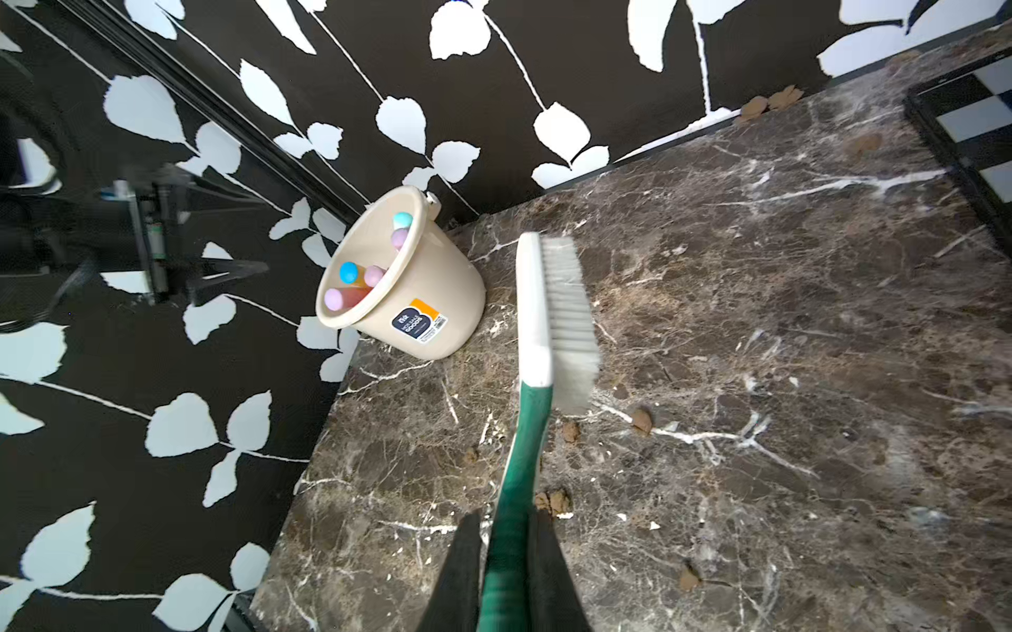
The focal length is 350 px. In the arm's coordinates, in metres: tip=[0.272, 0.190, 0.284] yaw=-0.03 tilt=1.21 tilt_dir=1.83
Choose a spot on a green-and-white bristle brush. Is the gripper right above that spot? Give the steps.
Green-and-white bristle brush: pixel (560, 358)
Going straight down, the gripper lands at: (503, 526)
Error right in the image ≈ 0.019 m
Error up in the image ≈ 0.045 m
Image right, in the arm's axes = (cos(yaw), sin(yaw)) = (cos(-0.03), sin(-0.03)) = (1.000, -0.030)
Image up, in the arm's axes = (-sin(yaw), cos(yaw)) = (0.030, 1.000)
Move = error right × image right + error up × image up = 0.019 × (1.000, -0.030) + 0.045 × (0.030, 1.000) = (0.020, 0.044) m
Goal = tip + move = (0.272, 0.190) + (0.020, 0.044) = (0.292, 0.234) m
Distance to move = √(0.020² + 0.044²) = 0.048 m
Lined up (within 0.02 m)? 0.048 ≥ 0.02, so no
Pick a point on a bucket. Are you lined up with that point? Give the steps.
Bucket: pixel (423, 306)
Going straight down, the gripper lands at: (503, 526)
Error right in the image ≈ -0.237 m
Error up in the image ≈ 0.282 m
Image right, in the arm's axes = (cos(yaw), sin(yaw)) = (cos(-0.03), sin(-0.03)) = (1.000, -0.030)
Image up, in the arm's axes = (-sin(yaw), cos(yaw)) = (0.030, 1.000)
Move = error right × image right + error up × image up = -0.237 × (1.000, -0.030) + 0.282 × (0.030, 1.000) = (-0.229, 0.289) m
Goal = tip + move = (0.272, 0.190) + (-0.229, 0.289) = (0.043, 0.479) m
Distance to move = √((-0.229)² + 0.289²) = 0.369 m
Lined up (within 0.02 m)? 0.369 ≥ 0.02, so no
